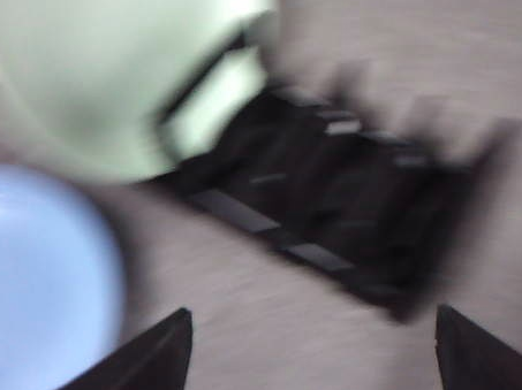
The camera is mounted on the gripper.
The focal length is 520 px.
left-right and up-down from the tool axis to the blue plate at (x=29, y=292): left: 17.2 cm, down: 9.4 cm
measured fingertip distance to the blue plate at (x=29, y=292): 25.9 cm
